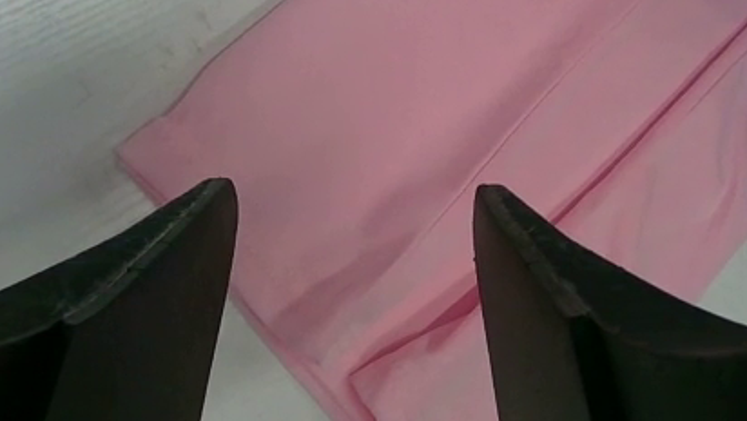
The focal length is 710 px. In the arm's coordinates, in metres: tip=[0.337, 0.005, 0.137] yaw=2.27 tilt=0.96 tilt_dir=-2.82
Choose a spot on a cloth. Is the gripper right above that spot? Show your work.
Cloth: pixel (624, 24)
Spot straight below the gripper: (216, 159)
Gap right in the image ≈ 0.192 m
Gap up in the image ≈ 0.058 m
Image right, in the arm's axes = (cos(yaw), sin(yaw)) = (cos(2.27), sin(2.27)) = (-0.644, 0.765)
Image up, in the arm's axes = (-sin(yaw), cos(yaw)) = (-0.765, -0.644)
Move = gap right * image right + gap up * image up = 0.192 * (-0.644, 0.765) + 0.058 * (-0.765, -0.644) = (-0.168, 0.110) m
New position = tip + move = (0.337, 0.005) + (-0.168, 0.110) = (0.169, 0.115) m
Distance to move = sqrt((-0.168)^2 + 0.110^2) = 0.201 m
Lined up (within 0.02 m)? 0.201 >= 0.02, so no
